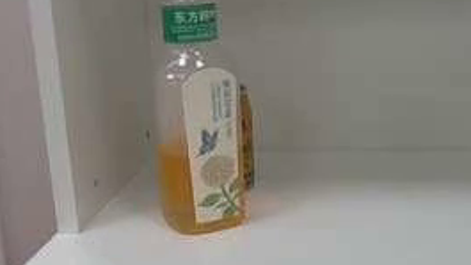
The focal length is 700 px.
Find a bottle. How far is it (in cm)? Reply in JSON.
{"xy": [196, 86], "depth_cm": 51.1}
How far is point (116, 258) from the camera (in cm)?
51.4
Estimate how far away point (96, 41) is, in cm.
60.2
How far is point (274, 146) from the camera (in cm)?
75.4
